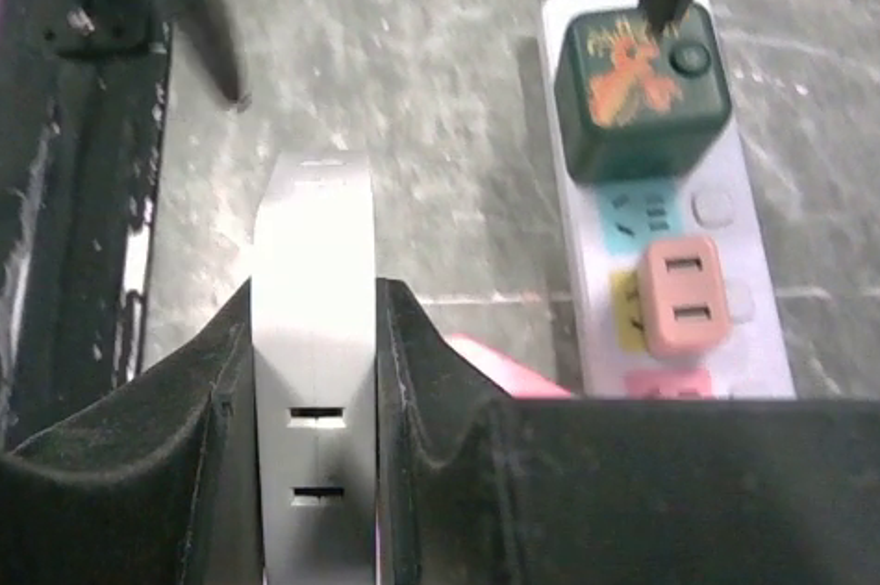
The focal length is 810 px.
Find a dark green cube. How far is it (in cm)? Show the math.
Location: (640, 87)
Edge pixels: (636, 11), (648, 177)
Size in pixels = sqrt((648 - 636)^2 + (177 - 11)^2) = 166 px
Physical size ≈ 6.9 cm
Distance from the camera = focal length * physical size / size in pixels = 810 * 6.9 / 166 = 33.7 cm
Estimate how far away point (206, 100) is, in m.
0.430
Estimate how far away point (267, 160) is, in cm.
41.4
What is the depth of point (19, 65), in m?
0.447
